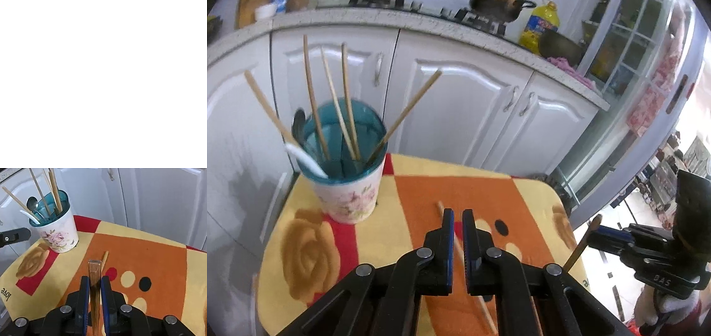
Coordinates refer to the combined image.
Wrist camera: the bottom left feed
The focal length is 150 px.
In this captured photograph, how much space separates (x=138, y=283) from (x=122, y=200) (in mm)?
514

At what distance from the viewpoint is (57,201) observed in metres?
0.370

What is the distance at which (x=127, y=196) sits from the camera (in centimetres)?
66.1

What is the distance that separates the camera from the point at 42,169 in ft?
2.278

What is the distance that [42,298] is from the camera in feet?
1.037

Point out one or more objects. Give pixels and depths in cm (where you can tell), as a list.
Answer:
- pale wooden chopstick (104,259)
- teal liner (64,201): 37.2 cm

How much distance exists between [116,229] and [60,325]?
0.379 meters

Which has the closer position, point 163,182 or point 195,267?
point 195,267

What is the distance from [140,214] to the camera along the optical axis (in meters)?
0.707

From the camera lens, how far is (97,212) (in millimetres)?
852

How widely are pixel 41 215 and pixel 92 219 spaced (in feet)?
0.580

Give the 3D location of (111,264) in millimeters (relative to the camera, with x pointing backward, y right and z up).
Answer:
(-344, 18, -31)

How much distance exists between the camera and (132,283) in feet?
0.984

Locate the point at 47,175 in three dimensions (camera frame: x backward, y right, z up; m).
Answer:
(-0.745, -0.336, 0.470)

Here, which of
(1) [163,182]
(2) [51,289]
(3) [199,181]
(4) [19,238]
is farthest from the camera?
(1) [163,182]

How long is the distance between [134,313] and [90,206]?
2.724 ft

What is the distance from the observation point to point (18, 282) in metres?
0.360

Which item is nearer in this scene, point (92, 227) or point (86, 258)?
point (86, 258)
